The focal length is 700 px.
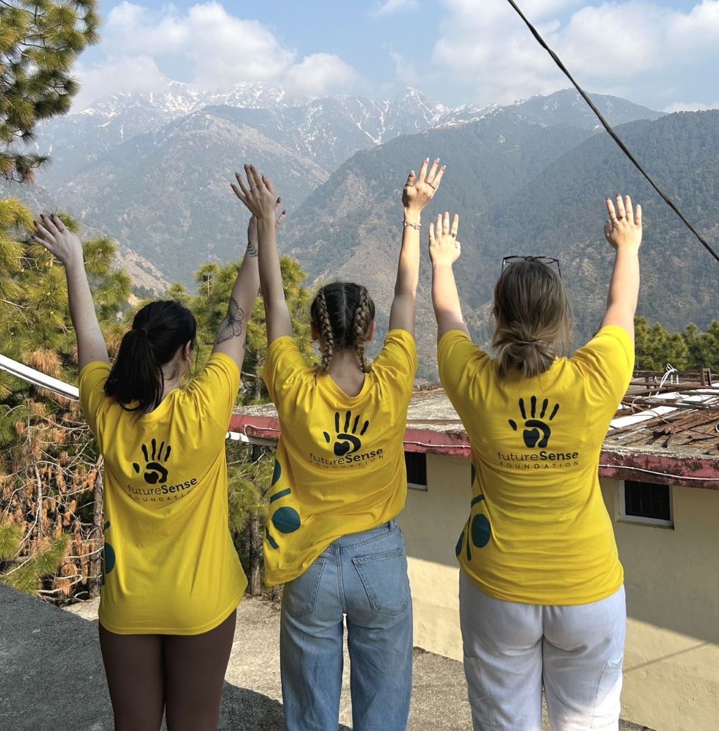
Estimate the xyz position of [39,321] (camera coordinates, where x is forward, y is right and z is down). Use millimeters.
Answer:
(10594, -4826, -657)

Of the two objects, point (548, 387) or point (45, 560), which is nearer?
point (548, 387)

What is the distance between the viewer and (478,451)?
182 cm

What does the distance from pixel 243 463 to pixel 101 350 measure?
1333 centimetres

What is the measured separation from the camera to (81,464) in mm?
11828

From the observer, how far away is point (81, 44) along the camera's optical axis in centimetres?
723

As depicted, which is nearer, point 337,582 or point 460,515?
point 337,582

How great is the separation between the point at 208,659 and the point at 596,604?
1.00m

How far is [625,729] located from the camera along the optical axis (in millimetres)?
5375

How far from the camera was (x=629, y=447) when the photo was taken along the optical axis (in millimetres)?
5148

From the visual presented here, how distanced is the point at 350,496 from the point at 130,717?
2.62 feet

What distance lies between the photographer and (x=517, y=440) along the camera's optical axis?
1.73 metres

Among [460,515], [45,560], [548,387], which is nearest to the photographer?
[548,387]

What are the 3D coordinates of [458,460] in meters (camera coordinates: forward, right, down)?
(6.57, 0.93, 0.89)

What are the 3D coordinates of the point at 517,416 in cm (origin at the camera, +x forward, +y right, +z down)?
(173, 39, 12)

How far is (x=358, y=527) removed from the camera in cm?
190

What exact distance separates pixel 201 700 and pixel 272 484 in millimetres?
582

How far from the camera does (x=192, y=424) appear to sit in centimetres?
177

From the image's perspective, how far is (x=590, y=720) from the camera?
1764 mm

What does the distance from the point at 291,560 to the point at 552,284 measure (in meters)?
0.99

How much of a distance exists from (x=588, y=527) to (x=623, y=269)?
28.8 inches

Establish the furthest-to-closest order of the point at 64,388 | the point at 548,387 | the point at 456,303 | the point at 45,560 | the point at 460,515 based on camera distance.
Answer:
1. the point at 45,560
2. the point at 460,515
3. the point at 64,388
4. the point at 456,303
5. the point at 548,387

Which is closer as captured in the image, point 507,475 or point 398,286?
point 507,475
